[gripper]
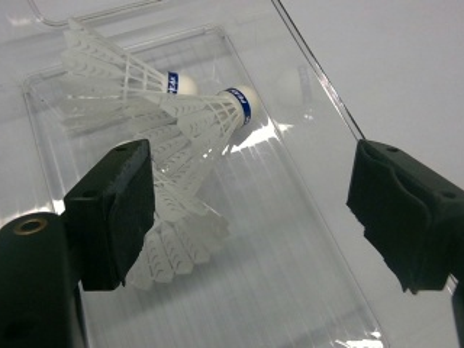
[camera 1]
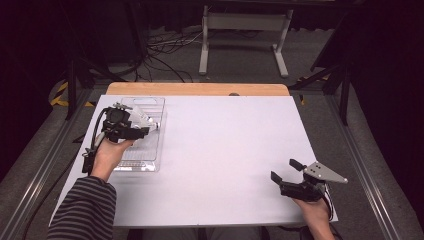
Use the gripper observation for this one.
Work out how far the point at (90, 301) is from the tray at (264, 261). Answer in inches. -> 4.0
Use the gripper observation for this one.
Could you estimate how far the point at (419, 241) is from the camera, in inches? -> 3.1
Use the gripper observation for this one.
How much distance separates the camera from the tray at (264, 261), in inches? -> 7.5
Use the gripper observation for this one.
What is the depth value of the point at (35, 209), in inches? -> 7.5
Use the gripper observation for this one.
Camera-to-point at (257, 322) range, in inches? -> 7.0
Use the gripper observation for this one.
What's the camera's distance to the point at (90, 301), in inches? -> 6.9
